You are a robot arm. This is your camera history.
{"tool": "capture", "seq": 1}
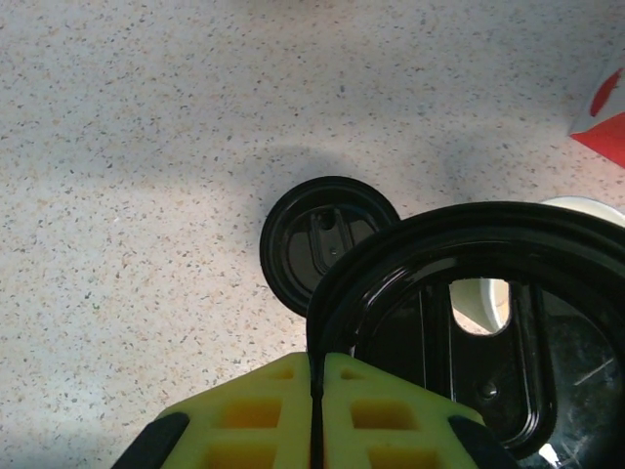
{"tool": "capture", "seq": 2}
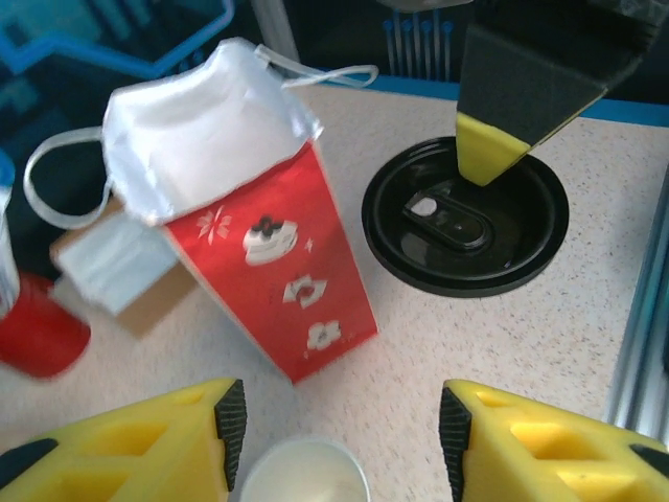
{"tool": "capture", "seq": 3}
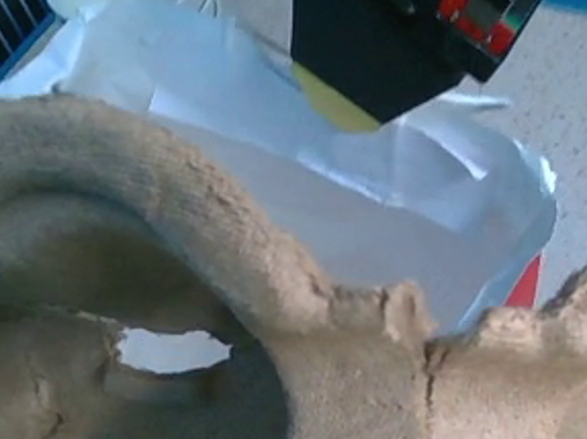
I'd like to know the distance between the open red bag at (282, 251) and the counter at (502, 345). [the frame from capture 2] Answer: approximately 24.9 cm
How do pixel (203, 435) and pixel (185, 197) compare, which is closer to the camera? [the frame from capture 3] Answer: pixel (185, 197)
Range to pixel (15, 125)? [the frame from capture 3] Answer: approximately 7.5 cm
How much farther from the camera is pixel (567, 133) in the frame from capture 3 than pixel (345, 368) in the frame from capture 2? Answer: 15.9 cm
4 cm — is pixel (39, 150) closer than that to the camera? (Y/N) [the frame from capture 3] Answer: N
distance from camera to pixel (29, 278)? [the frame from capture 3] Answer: approximately 9.2 cm
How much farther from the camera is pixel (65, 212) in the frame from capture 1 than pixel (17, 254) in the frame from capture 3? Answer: 19.5 cm
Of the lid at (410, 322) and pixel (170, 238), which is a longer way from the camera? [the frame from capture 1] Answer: pixel (170, 238)
